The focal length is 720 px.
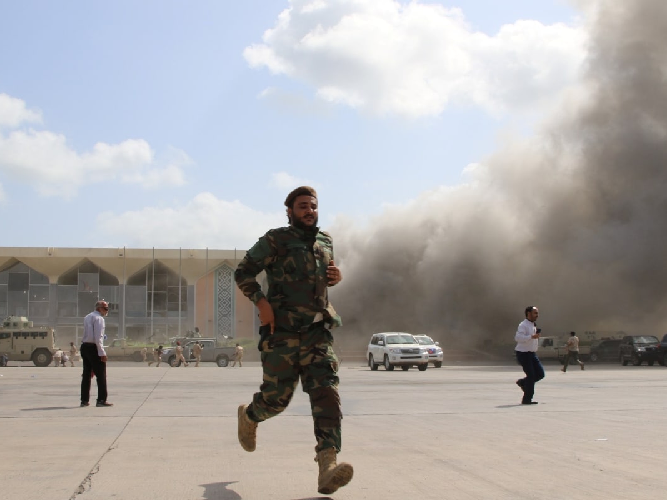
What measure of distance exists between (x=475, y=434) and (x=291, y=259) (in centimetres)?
299

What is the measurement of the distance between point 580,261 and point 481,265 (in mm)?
6364

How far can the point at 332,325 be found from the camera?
13.4ft

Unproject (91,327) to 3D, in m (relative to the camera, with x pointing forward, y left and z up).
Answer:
(9.30, 3.13, -1.00)

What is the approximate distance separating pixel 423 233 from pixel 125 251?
70.2ft

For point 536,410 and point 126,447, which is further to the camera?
point 536,410

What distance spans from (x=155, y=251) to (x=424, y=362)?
33268 mm

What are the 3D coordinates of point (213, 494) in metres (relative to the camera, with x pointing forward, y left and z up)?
(3.82, 0.64, -1.30)

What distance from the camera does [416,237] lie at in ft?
155

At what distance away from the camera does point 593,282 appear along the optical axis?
124 feet

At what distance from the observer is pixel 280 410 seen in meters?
4.11

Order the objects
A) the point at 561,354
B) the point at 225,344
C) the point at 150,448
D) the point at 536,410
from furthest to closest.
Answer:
the point at 225,344 → the point at 561,354 → the point at 536,410 → the point at 150,448

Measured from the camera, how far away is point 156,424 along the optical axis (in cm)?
715

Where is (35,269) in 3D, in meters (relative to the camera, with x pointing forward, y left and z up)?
(51.65, 21.48, -1.38)

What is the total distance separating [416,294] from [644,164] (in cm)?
1630

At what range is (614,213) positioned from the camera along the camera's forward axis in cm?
3697

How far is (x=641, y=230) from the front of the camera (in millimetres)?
34852

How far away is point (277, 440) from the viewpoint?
5906 mm

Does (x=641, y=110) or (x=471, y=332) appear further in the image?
(x=471, y=332)

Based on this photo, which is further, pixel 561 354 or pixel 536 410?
pixel 561 354

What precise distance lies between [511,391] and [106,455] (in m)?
8.20

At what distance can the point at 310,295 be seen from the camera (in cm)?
403

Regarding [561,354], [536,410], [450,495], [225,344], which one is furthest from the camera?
[225,344]
